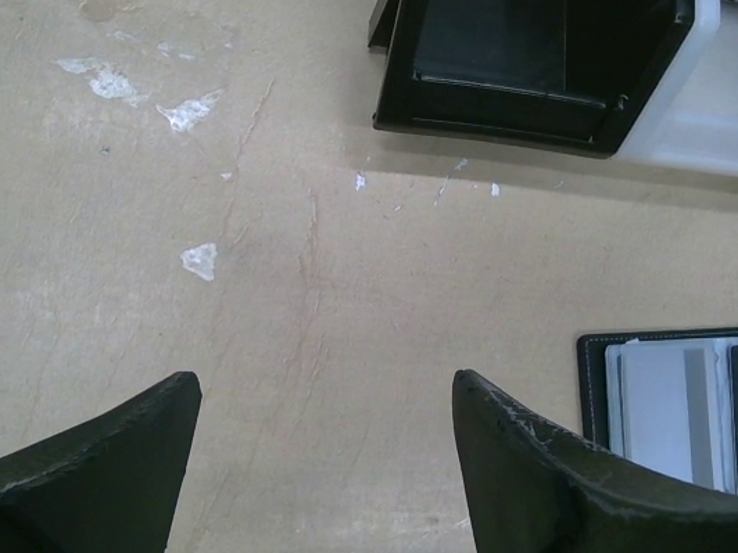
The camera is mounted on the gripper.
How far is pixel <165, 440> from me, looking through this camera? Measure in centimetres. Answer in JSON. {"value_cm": 11.8}
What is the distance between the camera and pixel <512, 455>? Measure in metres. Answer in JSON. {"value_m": 0.095}
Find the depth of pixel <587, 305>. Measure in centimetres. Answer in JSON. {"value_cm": 28.6}
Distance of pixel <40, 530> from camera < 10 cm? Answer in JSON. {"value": true}
